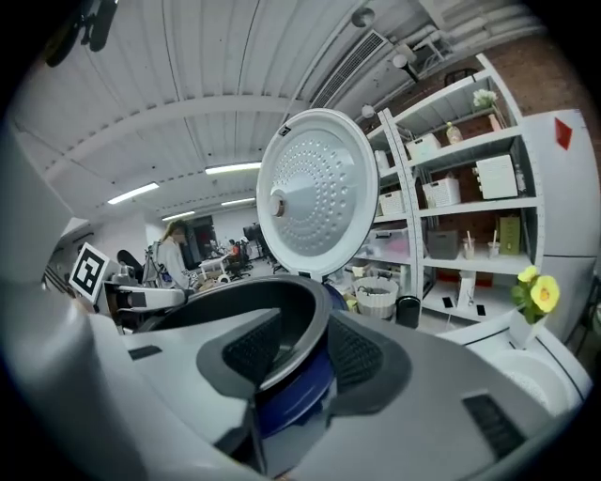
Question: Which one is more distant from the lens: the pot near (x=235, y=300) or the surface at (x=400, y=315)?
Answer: The surface at (x=400, y=315).

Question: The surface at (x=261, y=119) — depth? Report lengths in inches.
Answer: 68.1 inches.

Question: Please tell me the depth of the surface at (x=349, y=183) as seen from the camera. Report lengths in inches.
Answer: 6.3 inches.

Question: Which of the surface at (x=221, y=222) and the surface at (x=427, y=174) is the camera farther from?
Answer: The surface at (x=221, y=222).

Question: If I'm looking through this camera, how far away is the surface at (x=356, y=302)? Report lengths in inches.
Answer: 57.4 inches.

